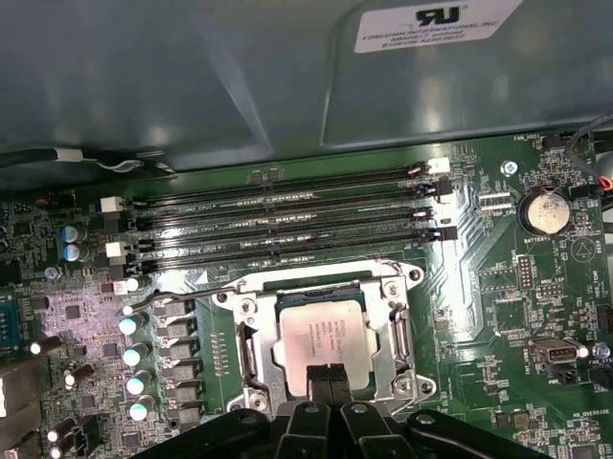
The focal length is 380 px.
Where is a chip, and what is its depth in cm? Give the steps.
Pixel: (322, 334)
Opposite edges: (274, 353), (366, 343)
Size in pixels = √((366 − 274)² + (353 − 343)²) = 93 px
Actual size ≈ 4.3 cm
Depth = focal length × actual size ÷ size in pixels = 380 × 4.3 ÷ 93 = 17.6 cm
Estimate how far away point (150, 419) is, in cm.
18.6
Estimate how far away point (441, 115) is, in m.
0.14
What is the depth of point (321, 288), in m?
0.18
